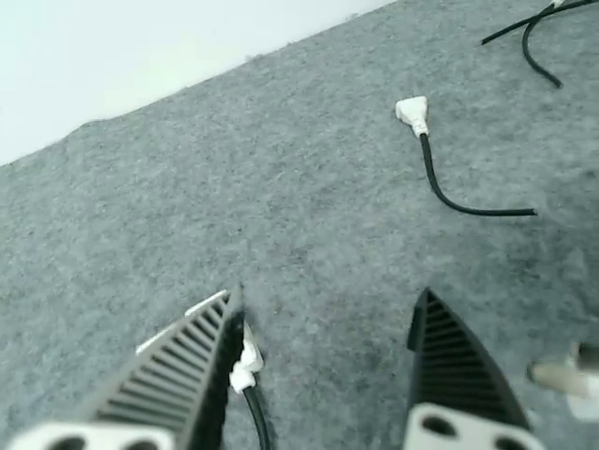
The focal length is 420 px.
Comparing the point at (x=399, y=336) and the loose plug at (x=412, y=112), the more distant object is the loose plug at (x=412, y=112).
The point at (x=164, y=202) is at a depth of 353 mm.
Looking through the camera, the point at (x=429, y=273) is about 237 mm away.
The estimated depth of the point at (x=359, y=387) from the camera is 216 mm.
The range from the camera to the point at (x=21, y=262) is 373 mm.
